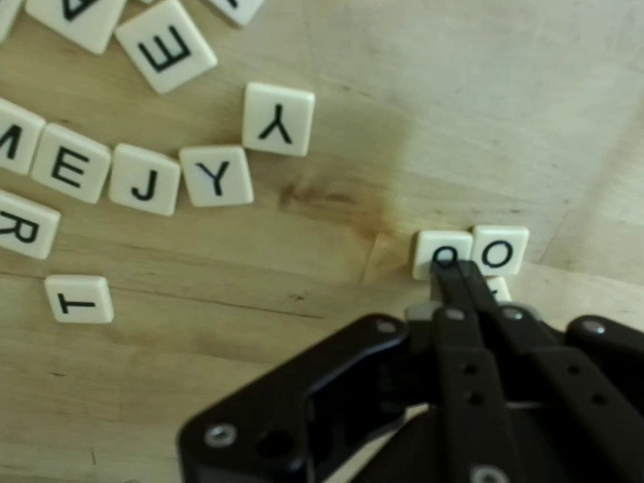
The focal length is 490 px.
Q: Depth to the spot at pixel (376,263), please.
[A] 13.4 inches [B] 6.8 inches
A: [B] 6.8 inches
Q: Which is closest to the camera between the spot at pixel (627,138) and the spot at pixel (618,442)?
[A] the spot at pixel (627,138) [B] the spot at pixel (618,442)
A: [B] the spot at pixel (618,442)
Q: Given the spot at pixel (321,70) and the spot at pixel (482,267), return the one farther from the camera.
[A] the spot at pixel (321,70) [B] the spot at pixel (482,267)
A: [B] the spot at pixel (482,267)
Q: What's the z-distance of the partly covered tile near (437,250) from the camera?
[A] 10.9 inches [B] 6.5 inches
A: [B] 6.5 inches
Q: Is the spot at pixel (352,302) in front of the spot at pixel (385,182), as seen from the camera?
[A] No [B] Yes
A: [A] No
